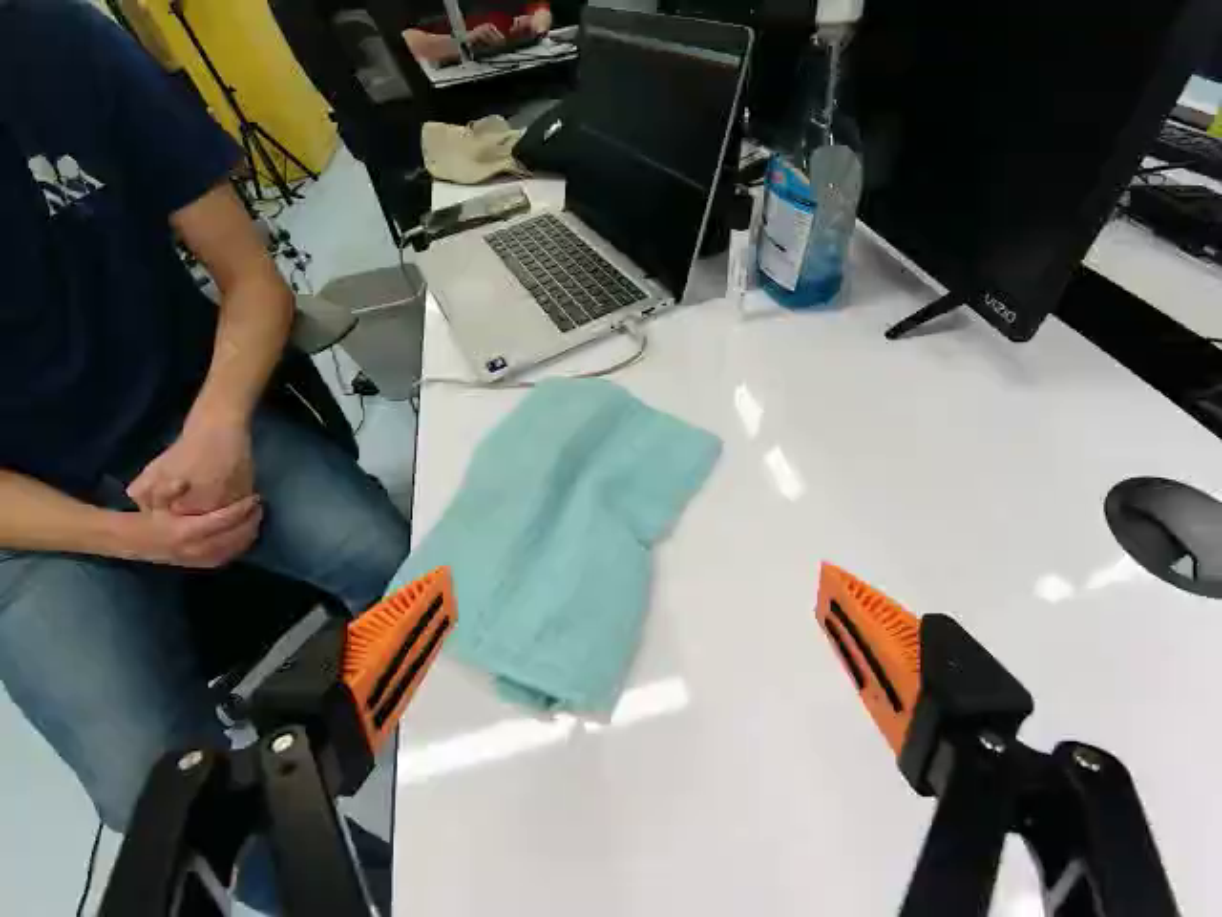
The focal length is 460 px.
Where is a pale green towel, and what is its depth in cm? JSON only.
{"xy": [573, 522], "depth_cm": 32.2}
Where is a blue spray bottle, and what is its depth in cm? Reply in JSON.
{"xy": [812, 222], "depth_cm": 39.9}
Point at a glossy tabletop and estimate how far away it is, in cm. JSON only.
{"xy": [800, 765], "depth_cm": 22.8}
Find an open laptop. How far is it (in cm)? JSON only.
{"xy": [554, 266], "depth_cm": 54.9}
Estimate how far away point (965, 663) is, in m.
0.11
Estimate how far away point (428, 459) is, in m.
0.39
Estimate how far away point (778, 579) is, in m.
0.29
